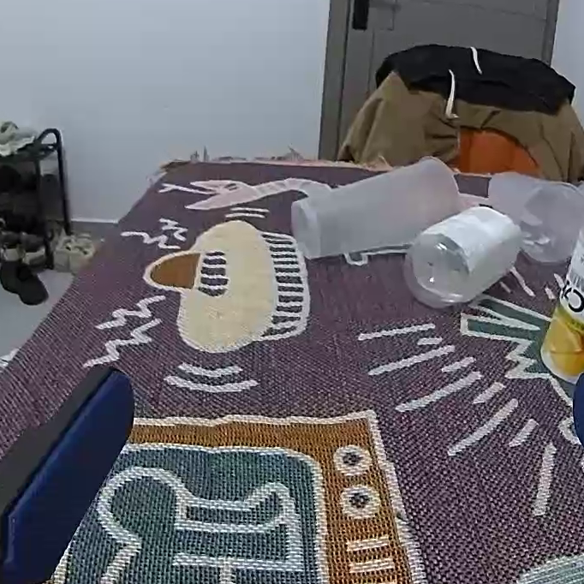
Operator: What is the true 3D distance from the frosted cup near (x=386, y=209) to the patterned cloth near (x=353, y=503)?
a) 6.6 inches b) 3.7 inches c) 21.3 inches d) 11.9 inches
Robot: d
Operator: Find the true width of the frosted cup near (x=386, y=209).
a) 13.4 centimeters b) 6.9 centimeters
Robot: b
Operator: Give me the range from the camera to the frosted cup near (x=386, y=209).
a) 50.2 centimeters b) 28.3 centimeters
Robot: a
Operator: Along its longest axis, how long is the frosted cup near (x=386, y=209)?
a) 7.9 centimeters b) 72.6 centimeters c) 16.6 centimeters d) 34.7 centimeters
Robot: c
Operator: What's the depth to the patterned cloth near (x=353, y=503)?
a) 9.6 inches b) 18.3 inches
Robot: a
